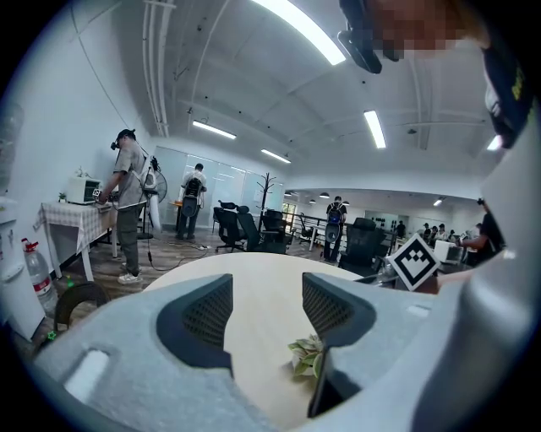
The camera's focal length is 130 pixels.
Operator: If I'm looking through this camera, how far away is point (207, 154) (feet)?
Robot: Roughly 12.6 ft.
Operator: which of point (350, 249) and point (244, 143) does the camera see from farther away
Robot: Point (244, 143).
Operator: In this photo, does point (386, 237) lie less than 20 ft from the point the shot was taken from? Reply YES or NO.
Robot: YES.
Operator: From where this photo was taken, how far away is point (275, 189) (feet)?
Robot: Roughly 18.7 ft.
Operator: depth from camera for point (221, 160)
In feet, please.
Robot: Roughly 13.6 ft.
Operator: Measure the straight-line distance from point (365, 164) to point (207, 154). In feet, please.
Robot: Roughly 17.4 ft.
